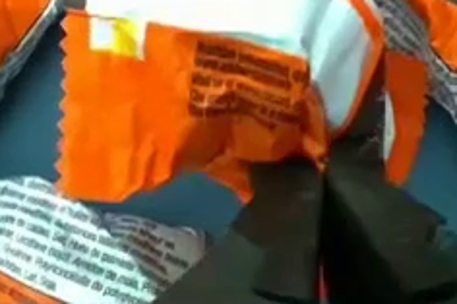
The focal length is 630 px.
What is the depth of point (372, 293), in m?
0.07
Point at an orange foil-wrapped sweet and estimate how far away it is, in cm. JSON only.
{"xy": [213, 55], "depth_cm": 8.5}
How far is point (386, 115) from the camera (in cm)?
10.8
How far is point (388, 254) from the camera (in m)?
0.07
